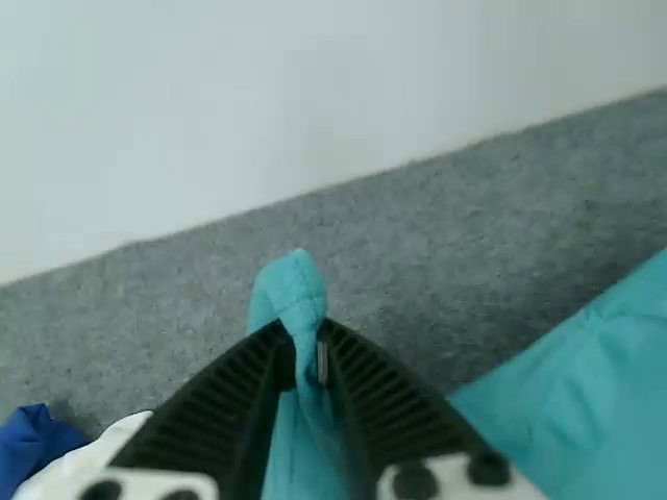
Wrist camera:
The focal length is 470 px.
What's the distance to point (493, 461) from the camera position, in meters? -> 0.077 meters.
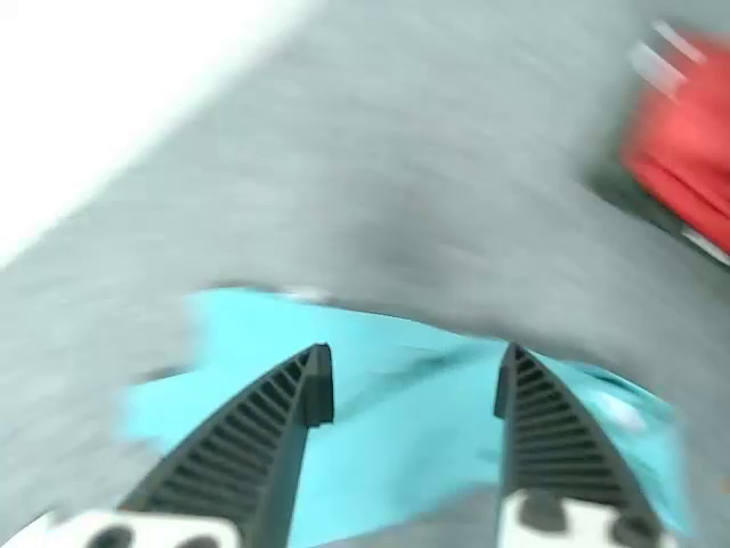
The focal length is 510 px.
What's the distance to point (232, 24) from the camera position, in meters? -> 0.413 meters.
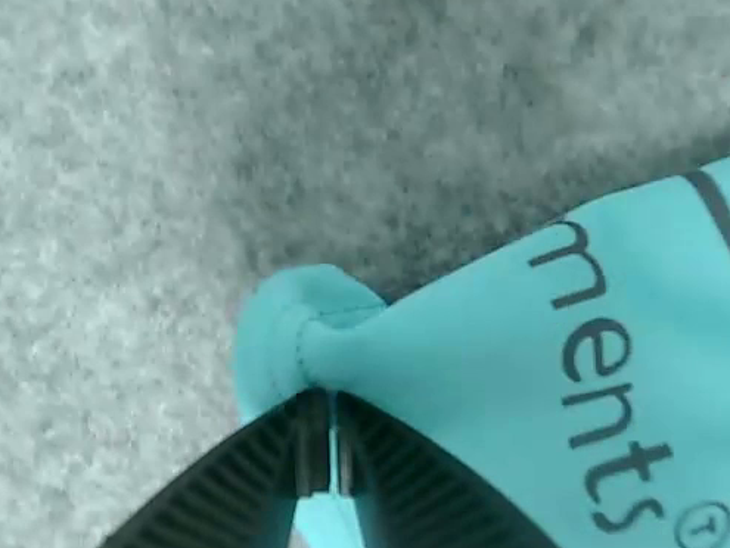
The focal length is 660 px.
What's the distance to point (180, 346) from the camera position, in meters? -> 0.145 meters.
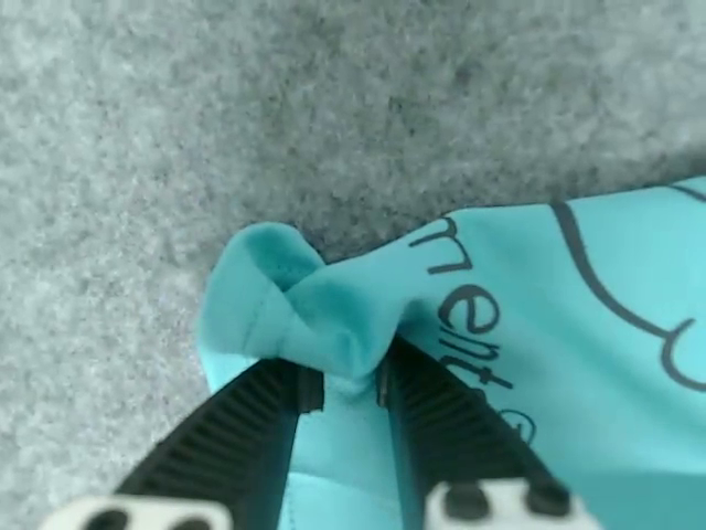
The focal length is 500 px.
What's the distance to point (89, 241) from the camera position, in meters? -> 0.119 meters.
